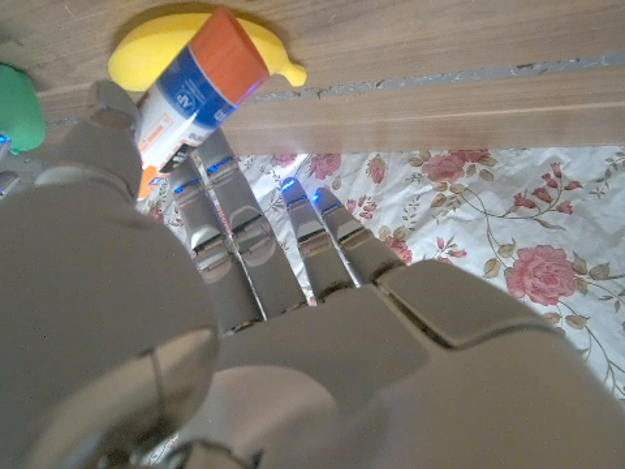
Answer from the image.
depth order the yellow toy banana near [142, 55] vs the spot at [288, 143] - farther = The spot at [288, 143].
